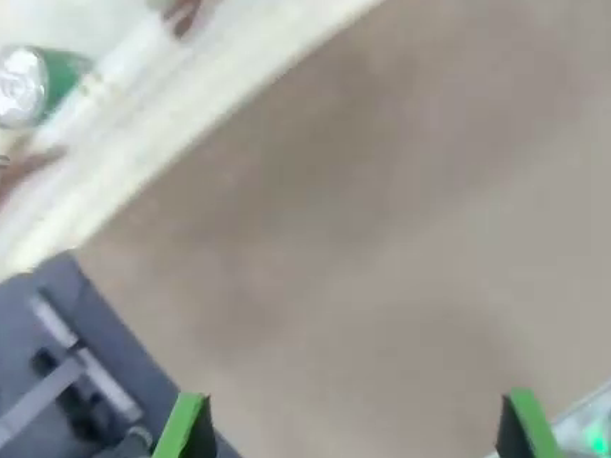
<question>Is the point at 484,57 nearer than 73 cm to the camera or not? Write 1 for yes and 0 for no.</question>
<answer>1</answer>
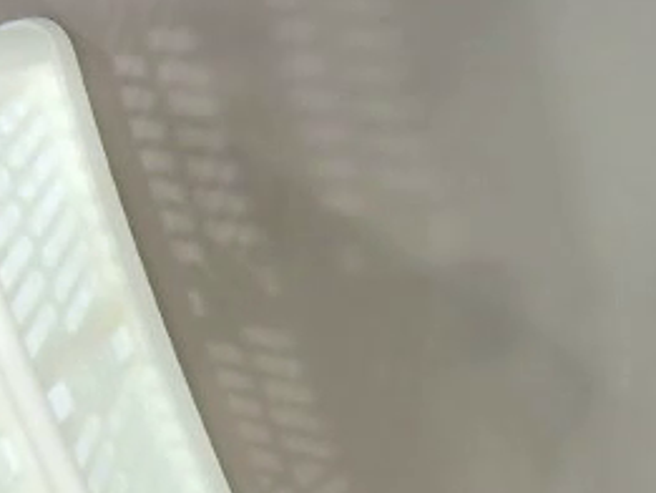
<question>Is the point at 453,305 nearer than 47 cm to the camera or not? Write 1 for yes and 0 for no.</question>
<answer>1</answer>
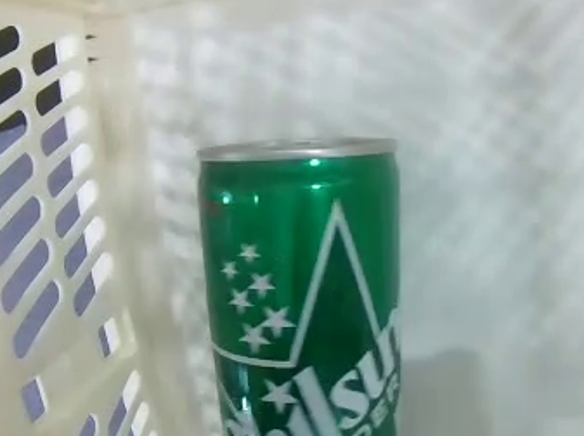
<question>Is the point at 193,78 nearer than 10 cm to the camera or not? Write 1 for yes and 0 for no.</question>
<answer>0</answer>
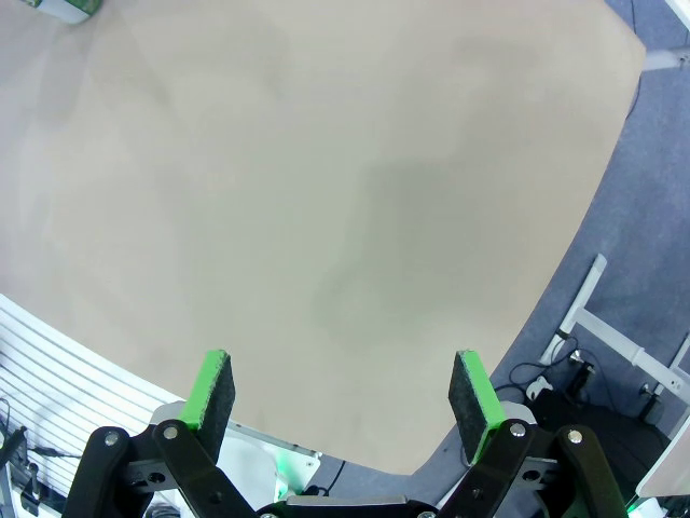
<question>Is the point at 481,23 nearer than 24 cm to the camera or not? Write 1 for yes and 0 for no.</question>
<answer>0</answer>
